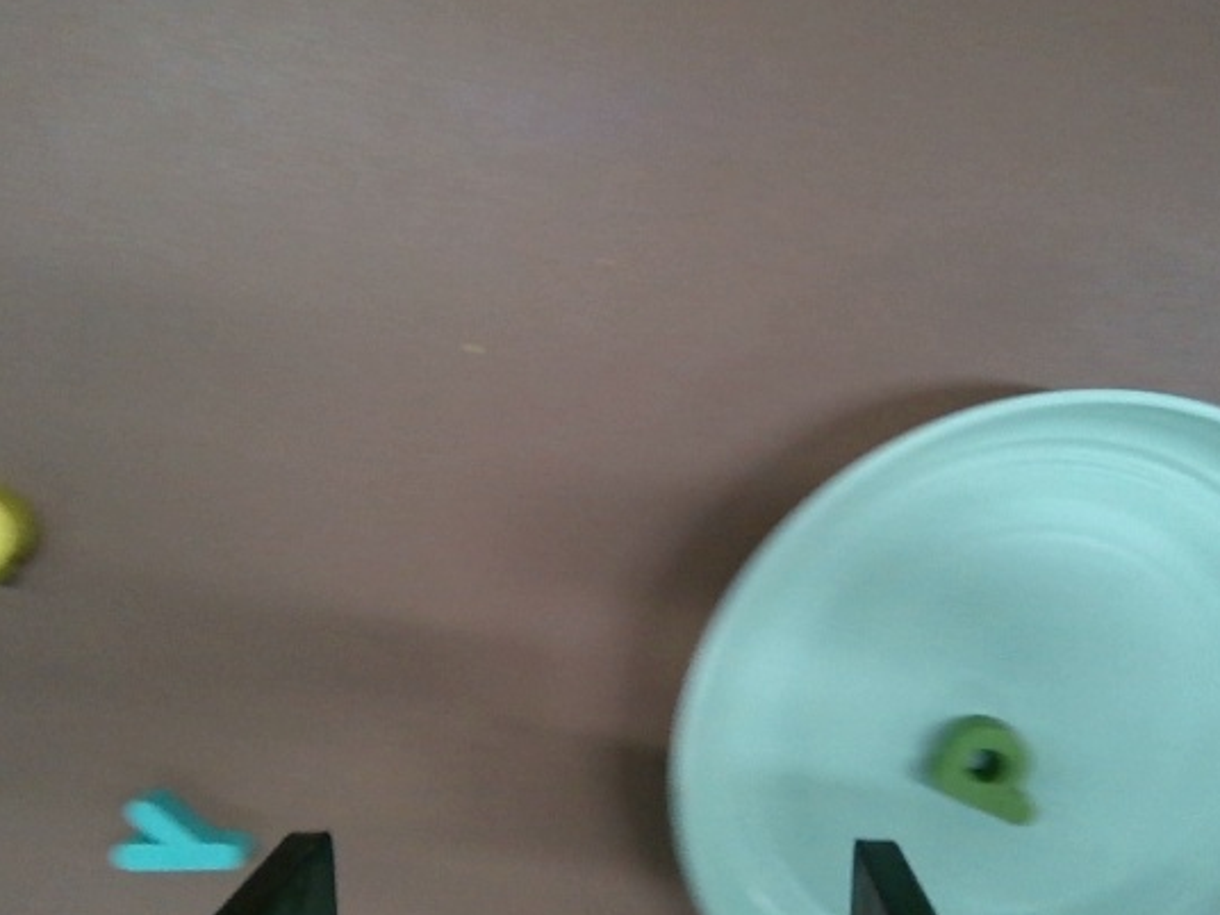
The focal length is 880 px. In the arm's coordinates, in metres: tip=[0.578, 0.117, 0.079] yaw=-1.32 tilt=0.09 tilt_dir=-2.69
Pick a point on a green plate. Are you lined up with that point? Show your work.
Green plate: pixel (1125, 574)
Spot straight below the gripper: (611, 690)
Gap right in the image ≈ 0.140 m
Gap up in the image ≈ 0.031 m
Image right, in the arm's axes = (cos(yaw), sin(yaw)) = (cos(-1.32), sin(-1.32)) = (0.248, -0.969)
Image up, in the arm's axes = (-sin(yaw), cos(yaw)) = (0.969, 0.248)
Move = gap right · image right + gap up · image up = 0.140 · (0.248, -0.969) + 0.031 · (0.969, 0.248) = (0.065, -0.128) m
Target = tip + move = (0.578, 0.117) + (0.065, -0.128) = (0.643, -0.011) m
Distance to move = √(0.065² + (-0.128)²) = 0.144 m
Lined up (within 0.02 m)? 0.144 ≥ 0.02, so no
